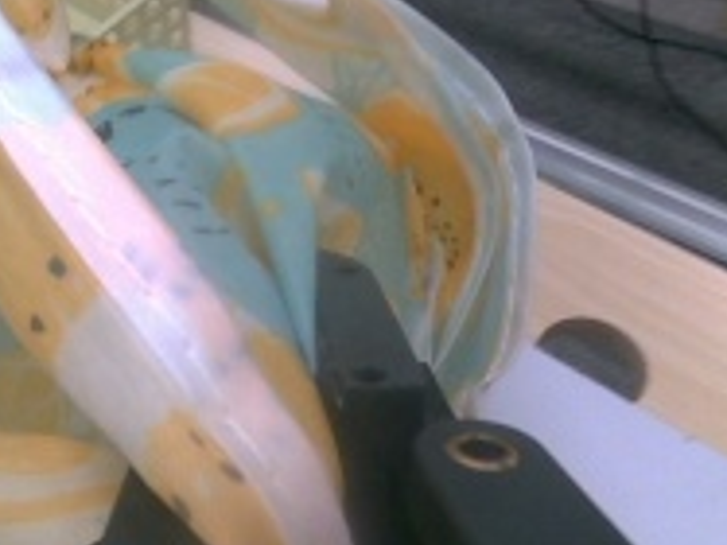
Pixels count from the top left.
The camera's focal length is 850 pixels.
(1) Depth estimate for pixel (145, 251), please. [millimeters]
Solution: 72
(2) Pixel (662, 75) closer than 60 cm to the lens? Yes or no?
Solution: no
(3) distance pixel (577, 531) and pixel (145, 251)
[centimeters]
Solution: 4
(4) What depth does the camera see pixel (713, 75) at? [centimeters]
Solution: 144
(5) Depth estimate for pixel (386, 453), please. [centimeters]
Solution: 8
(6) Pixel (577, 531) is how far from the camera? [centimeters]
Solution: 6
